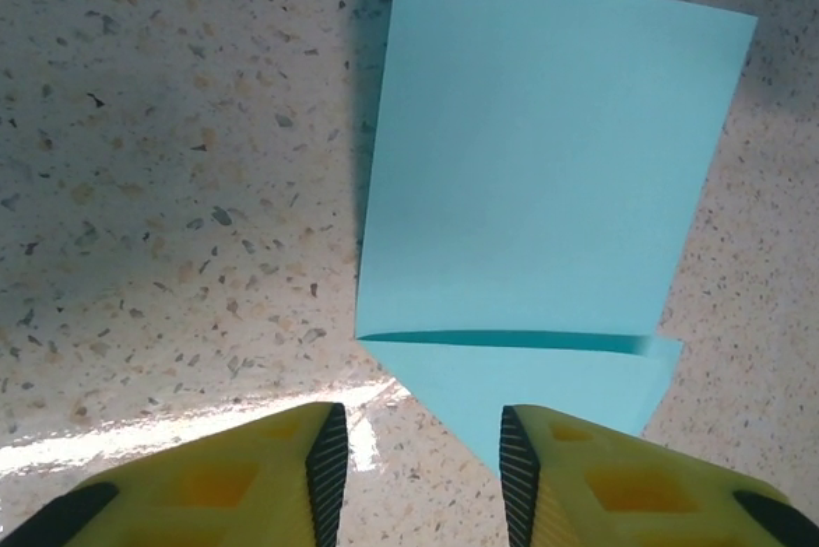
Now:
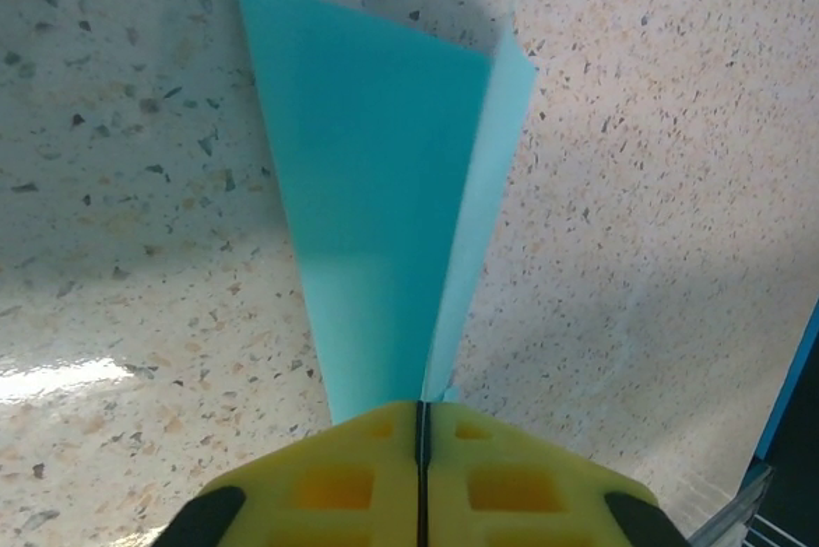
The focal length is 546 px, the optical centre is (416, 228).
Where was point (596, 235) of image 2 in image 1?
[735, 147]
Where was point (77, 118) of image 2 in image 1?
[342, 3]
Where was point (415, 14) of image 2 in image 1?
out of view
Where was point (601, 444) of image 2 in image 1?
[777, 390]
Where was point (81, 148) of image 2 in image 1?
[344, 25]
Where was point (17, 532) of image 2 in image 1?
[300, 341]
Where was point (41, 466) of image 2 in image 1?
[315, 285]
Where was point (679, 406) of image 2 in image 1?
out of view
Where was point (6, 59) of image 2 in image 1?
out of view
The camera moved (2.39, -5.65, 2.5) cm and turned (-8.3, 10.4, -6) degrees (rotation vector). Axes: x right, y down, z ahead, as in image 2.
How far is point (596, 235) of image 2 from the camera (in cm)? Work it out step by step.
In image 1: (735, 147)
Lens distortion: small
Without the rotation = (735, 147) rotated by (8.3, -10.4, 6) degrees = (630, 102)
Disparity in y = 102 − 235 = -133 px
Pixels from centre = 102 − 228 = -126 px
Depth = (focal length × move down − pixels from centre × move ahead) ÷ disparity = (546 × (-5.65) − (-126) × 2.5) ÷ (-133) = (-3084.9 − (-315)) ÷ (-133) = -2769.9 ÷ (-133) = 20.8 cm
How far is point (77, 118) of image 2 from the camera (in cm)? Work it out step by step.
In image 1: (342, 3)
Lens distortion: small
Without the rotation = (342, 3) rotated by (8.3, -10.4, 6) degrees = (259, -121)
Disparity in y = -121 − 118 = -239 px
Pixels from centre = -121 − 228 = -349 px
Depth = (focal length × move down − pixels from centre × move ahead) ÷ disparity = (546 × (-5.65) − (-349) × 2.5) ÷ (-239) = (-3084.9 − (-872.5)) ÷ (-239) = -2212.4 ÷ (-239) = 9.3 cm
